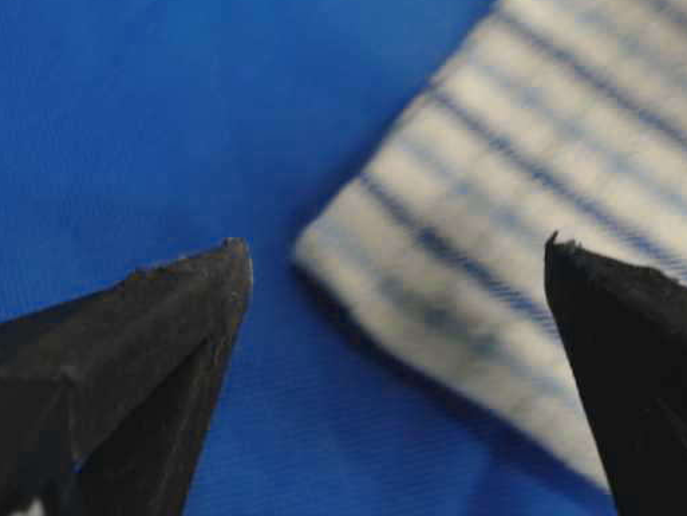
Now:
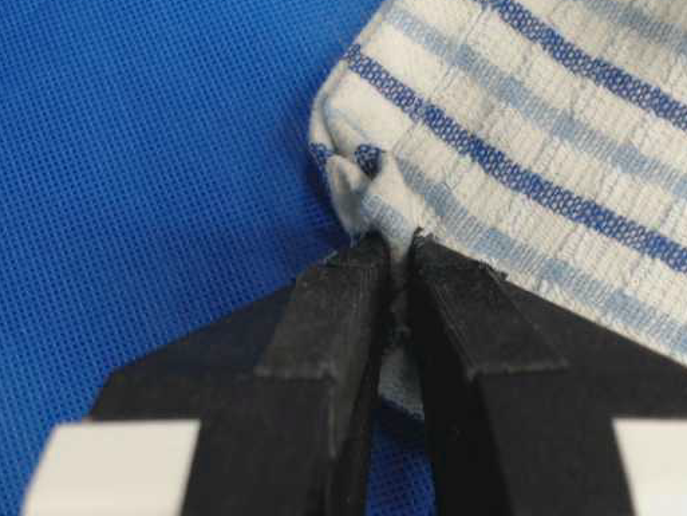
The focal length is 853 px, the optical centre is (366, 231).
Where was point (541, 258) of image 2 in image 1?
hidden
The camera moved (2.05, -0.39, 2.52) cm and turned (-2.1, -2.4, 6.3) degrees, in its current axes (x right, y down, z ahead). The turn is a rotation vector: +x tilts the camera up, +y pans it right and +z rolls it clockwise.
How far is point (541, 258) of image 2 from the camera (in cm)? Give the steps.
Same point in image 1: hidden, so can't triangulate
Depth by eye ≈ 16.5 cm
